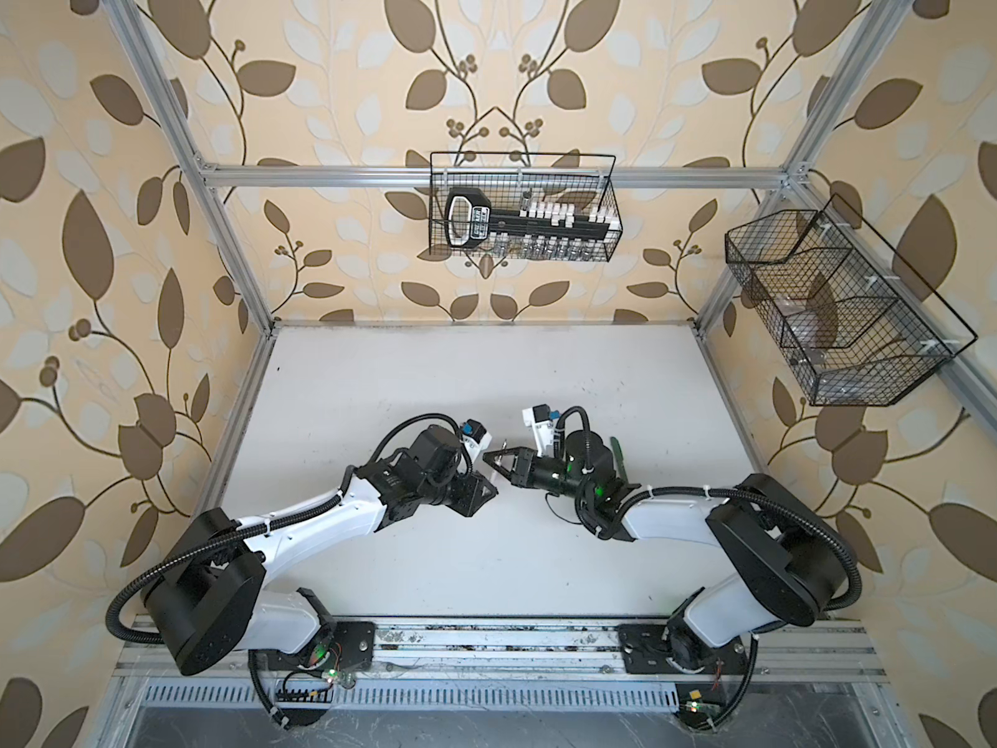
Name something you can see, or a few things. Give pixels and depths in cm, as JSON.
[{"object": "black tool in basket", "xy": [470, 222], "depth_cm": 85.4}, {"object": "aluminium base rail", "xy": [421, 665], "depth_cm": 73.8}]
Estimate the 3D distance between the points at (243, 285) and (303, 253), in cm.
18.7
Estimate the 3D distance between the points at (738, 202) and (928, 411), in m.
0.533
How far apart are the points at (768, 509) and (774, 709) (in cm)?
42.4
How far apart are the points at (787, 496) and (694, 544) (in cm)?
12.0
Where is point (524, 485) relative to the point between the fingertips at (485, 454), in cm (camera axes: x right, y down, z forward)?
6.0, 3.6, -8.5
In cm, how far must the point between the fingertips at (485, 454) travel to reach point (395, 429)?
17.6
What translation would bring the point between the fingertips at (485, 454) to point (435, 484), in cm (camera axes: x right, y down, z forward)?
-8.4, 1.5, -16.6
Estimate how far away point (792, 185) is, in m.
0.907
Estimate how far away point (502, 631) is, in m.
0.774
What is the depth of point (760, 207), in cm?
98.8
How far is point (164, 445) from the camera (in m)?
0.862
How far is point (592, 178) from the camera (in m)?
0.915
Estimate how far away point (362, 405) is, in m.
1.066
